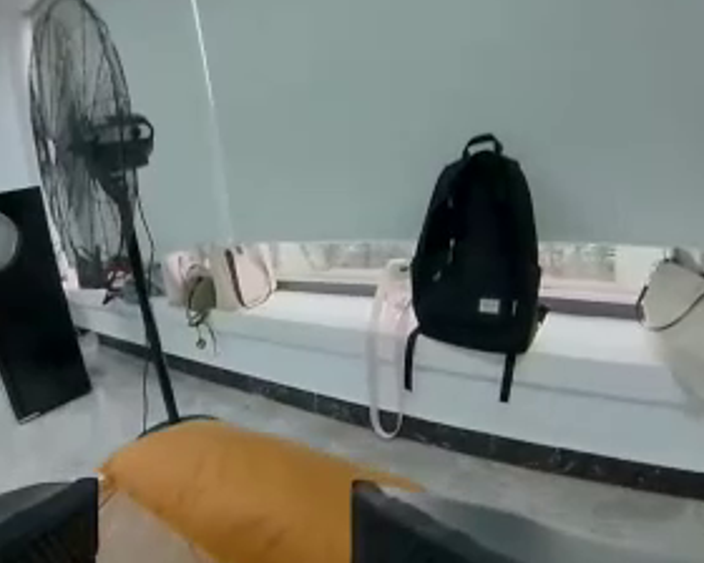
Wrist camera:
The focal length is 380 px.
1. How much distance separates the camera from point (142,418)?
124.7 centimeters
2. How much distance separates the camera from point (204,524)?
29.4 centimeters
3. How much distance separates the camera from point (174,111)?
142.6 centimeters
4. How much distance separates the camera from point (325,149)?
121.3 centimeters
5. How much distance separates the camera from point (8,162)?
192.3 centimeters
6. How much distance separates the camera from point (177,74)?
136.2 centimeters
